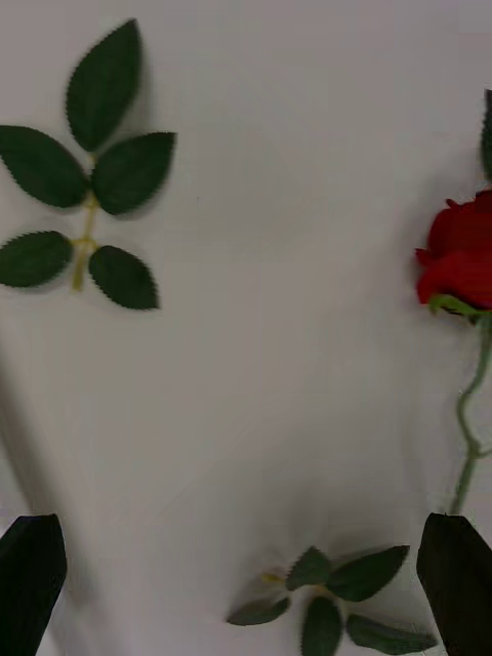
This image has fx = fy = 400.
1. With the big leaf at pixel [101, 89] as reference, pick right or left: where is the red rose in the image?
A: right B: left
A
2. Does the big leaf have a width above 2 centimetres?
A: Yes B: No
A
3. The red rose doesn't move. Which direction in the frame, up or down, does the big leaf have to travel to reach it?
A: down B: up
A
